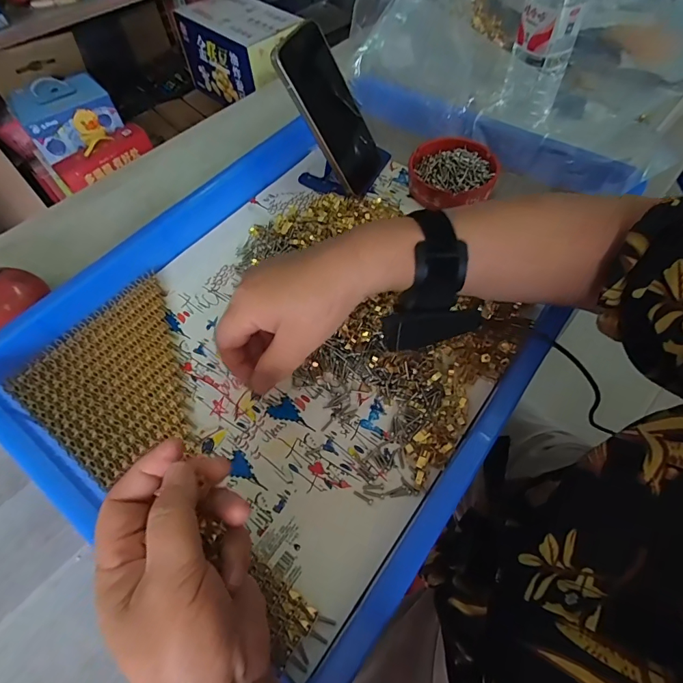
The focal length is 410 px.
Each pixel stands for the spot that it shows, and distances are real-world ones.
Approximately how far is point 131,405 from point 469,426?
0.902 ft

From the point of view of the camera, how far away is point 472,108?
48.1cm

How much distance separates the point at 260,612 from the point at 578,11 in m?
0.644

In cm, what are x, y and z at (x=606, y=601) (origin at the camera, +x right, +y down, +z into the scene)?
(14.0, 13.7, 21.2)

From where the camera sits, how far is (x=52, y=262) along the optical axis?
51.6 centimetres

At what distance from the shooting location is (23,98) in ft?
4.325

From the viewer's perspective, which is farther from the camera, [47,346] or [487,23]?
[487,23]

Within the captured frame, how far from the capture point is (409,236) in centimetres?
26.9

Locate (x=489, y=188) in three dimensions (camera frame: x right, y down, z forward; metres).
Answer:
(0.161, -0.166, 0.443)

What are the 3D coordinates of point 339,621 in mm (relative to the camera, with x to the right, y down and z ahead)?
(-1, 178, 259)

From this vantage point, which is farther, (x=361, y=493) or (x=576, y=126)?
(x=576, y=126)

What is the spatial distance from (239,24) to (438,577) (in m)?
1.780

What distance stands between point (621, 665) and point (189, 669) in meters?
0.199

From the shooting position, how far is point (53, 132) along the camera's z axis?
1.325 metres

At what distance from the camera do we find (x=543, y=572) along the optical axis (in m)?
0.247

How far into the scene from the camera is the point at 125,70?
173.3 centimetres

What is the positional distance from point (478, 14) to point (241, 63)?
1024 millimetres

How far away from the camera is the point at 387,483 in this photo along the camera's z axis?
303mm

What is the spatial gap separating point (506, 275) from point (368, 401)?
0.146 m

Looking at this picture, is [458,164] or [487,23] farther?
[487,23]

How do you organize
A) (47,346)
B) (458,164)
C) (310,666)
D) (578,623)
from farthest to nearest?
(458,164) > (47,346) > (310,666) > (578,623)

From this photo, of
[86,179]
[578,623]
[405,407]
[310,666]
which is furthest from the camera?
[86,179]

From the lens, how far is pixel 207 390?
0.355 m
